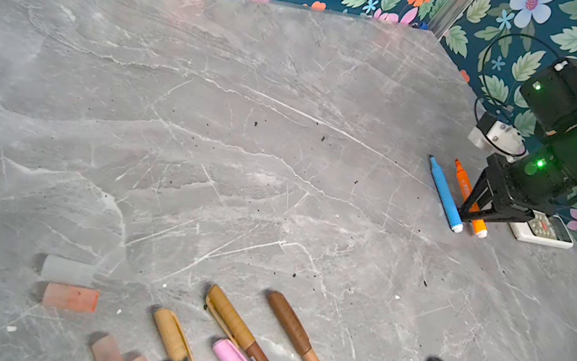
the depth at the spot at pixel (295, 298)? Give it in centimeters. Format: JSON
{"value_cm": 40.3}

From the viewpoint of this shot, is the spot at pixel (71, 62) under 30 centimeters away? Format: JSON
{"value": false}

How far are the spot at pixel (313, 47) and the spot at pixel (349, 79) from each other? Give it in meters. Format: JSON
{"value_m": 0.078}

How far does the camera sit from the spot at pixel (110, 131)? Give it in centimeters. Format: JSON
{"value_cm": 40.8}

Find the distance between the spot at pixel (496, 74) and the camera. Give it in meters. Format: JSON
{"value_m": 0.837}

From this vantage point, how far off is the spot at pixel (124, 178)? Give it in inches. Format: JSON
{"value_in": 15.3}

